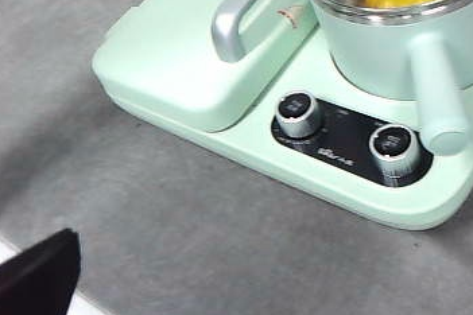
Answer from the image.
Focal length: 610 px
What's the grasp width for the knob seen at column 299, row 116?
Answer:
0.033 meters
